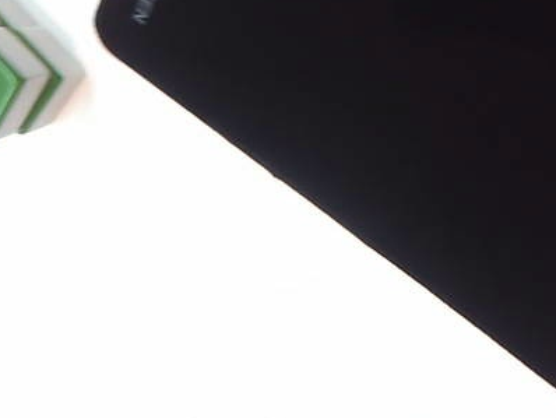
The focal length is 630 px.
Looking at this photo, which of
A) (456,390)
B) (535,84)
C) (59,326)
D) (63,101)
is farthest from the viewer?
(59,326)

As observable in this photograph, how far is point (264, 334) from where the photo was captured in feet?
1.110

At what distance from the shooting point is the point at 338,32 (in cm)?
26.1

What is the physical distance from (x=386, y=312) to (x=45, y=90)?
0.196m

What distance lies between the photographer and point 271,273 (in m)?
0.322

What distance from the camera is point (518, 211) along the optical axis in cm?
26.0

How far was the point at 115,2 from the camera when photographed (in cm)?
29.5

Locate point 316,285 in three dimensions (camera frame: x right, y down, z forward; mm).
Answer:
(19, 38, 315)

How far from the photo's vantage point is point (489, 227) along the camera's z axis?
267 millimetres

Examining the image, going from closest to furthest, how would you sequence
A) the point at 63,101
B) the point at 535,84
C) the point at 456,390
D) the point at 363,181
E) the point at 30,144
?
the point at 535,84 < the point at 363,181 < the point at 456,390 < the point at 63,101 < the point at 30,144

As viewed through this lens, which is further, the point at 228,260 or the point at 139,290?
the point at 139,290

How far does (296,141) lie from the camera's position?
0.941 feet

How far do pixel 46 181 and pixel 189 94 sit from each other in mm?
112

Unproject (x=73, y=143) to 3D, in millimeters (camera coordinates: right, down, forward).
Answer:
(-109, -35, 341)

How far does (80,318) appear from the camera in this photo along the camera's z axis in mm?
388

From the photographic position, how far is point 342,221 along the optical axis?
292 millimetres

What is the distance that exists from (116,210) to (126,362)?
0.101 m

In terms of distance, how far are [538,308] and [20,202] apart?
0.931 feet

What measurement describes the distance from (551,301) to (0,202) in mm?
303

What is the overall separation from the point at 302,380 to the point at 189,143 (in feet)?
0.457

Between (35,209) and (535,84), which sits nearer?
(535,84)

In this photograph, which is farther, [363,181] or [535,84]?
[363,181]

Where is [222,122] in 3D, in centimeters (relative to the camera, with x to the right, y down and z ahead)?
(-2.6, -4.1, 29.7)
